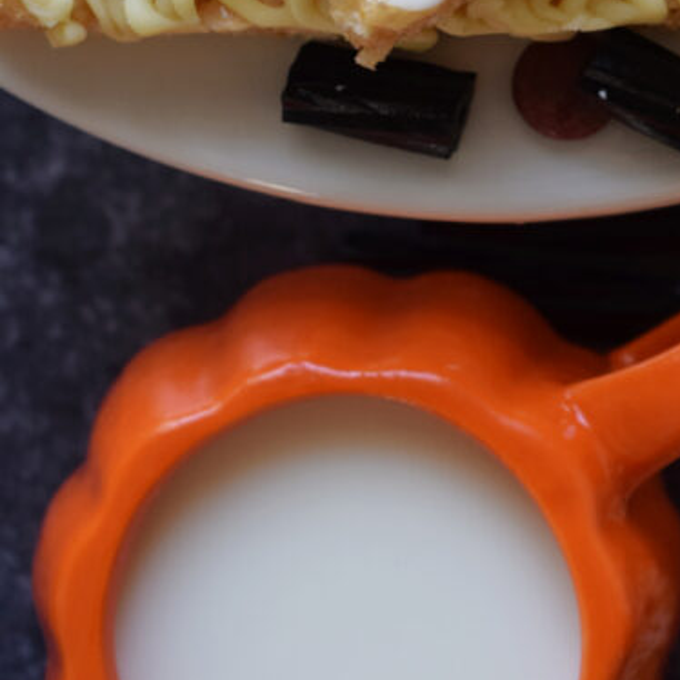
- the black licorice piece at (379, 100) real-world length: 0.024 m.
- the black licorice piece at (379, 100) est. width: 0.011 m.
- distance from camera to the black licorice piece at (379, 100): 0.368 m.
